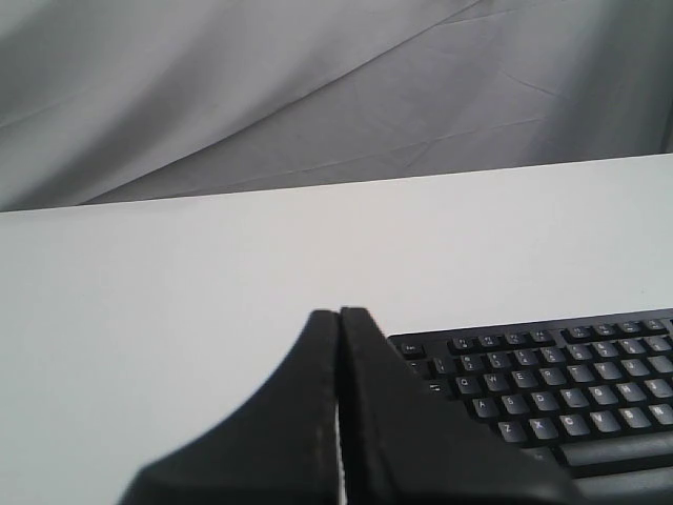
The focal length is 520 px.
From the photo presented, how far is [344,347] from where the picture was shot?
0.099 m

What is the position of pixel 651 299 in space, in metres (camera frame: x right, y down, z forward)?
(0.266, 0.059, 0.439)

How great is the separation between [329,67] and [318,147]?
0.504 feet

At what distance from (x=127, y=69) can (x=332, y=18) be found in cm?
34.7

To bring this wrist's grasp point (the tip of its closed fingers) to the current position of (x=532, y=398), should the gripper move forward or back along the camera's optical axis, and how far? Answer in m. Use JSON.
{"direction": "forward", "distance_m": 0.208}

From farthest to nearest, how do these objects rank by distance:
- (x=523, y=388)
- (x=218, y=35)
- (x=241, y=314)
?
(x=218, y=35) → (x=241, y=314) → (x=523, y=388)

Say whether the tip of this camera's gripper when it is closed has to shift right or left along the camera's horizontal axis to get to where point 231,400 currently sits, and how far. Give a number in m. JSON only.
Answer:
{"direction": "left", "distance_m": 0.072}

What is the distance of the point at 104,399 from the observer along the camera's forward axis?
0.368 metres

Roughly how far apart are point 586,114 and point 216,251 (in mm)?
845

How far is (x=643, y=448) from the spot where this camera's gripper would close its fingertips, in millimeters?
271

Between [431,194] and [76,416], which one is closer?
[76,416]

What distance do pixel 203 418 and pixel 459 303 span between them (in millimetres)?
223

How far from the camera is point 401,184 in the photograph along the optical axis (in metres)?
0.631

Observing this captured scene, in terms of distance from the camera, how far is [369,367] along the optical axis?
88mm

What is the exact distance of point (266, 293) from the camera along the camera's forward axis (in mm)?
466

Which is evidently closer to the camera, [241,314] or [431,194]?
[241,314]

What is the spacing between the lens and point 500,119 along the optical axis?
1.041 meters

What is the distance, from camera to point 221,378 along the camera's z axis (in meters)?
0.380

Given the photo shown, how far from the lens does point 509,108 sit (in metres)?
1.032

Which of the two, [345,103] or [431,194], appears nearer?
[431,194]

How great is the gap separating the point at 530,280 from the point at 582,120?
0.714m

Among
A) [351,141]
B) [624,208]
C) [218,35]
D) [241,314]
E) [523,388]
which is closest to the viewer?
[523,388]

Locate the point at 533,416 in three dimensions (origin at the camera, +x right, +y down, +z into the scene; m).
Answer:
(0.121, 0.114, 0.318)

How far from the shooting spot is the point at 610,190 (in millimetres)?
598

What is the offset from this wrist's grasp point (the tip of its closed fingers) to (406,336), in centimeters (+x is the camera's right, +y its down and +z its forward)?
(5.1, 4.6, 25.9)

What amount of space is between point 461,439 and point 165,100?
0.911 metres

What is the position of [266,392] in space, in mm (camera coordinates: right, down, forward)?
(-10, 25, 79)
